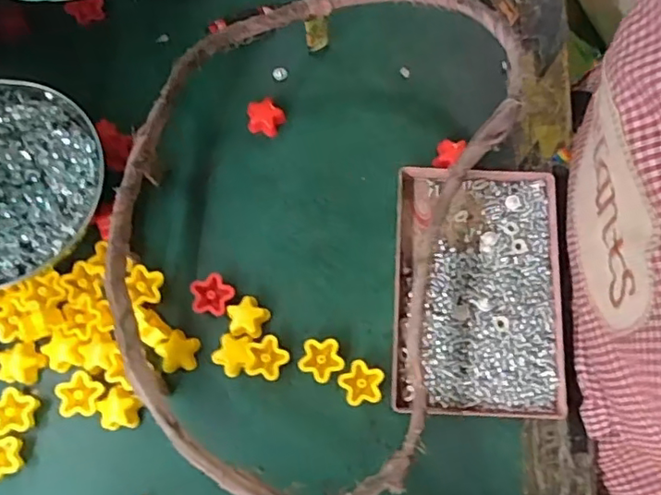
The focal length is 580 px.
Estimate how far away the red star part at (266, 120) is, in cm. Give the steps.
Edge pixels: (267, 97), (267, 137)
Physical size ≈ 2.9 cm
Apparent size = 137 − 97 = 40 px
Depth = focal length × physical size / apparent size = 580 × 2.9 / 40 = 42.0 cm
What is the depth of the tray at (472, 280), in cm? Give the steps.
Edge pixels: (478, 170), (478, 416)
Physical size ≈ 16.1 cm
Apparent size = 416 − 170 = 246 px
Depth = focal length × physical size / apparent size = 580 × 16.1 / 246 = 38.0 cm
